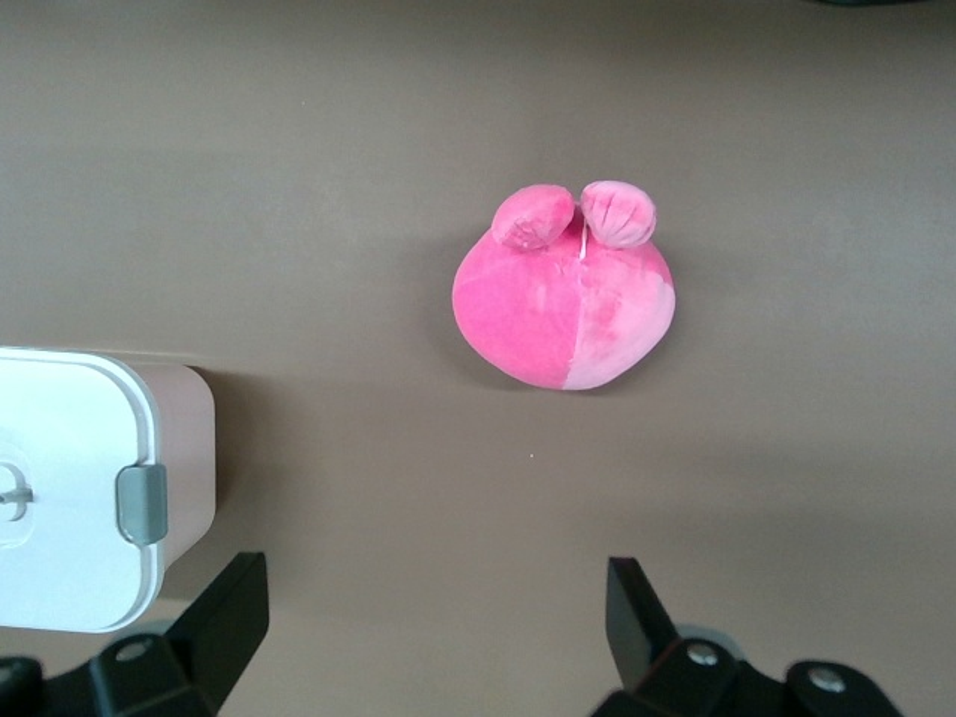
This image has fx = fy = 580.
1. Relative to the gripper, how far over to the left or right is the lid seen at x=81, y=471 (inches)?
12 in left
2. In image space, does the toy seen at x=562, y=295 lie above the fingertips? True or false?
true
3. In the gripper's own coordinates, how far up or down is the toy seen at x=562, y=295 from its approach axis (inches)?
3 in up
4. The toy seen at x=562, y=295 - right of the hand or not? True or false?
true
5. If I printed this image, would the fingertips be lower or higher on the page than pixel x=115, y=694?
higher
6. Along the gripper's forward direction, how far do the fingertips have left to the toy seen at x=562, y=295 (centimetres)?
~28 cm
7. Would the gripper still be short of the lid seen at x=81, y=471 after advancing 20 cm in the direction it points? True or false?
true
